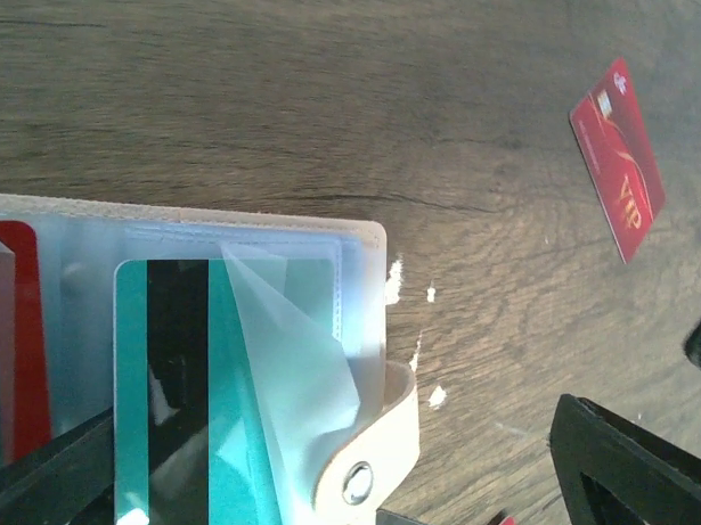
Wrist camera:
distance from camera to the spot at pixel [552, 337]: 190 mm
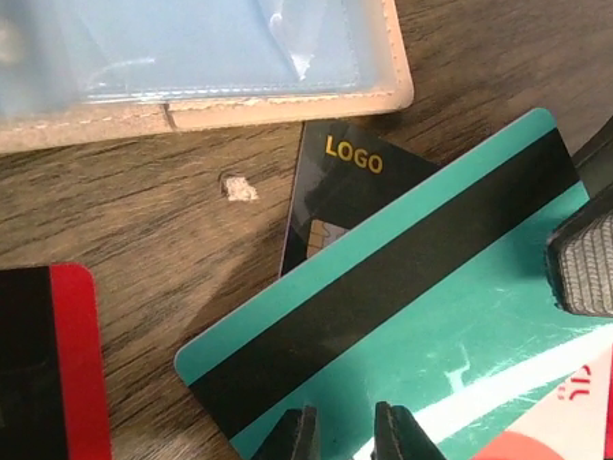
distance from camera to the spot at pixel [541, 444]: 109 mm
